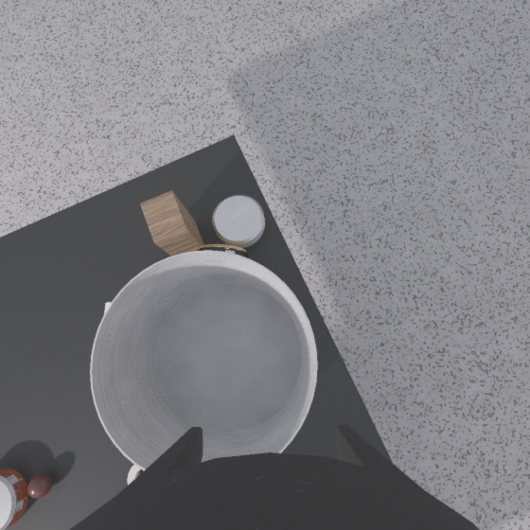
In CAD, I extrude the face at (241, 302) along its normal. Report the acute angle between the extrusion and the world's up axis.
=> Approx. 0°
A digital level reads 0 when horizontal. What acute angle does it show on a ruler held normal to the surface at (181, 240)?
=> Approx. 0°
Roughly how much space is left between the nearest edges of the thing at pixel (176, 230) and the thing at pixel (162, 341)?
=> Approx. 5 cm
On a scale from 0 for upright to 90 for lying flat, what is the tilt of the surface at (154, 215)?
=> Approx. 90°
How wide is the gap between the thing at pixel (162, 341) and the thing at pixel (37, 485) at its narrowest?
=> Approx. 20 cm
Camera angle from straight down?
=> Approx. 12°
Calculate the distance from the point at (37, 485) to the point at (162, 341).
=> Approx. 27 cm
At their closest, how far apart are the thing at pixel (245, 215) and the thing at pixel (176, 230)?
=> Approx. 3 cm
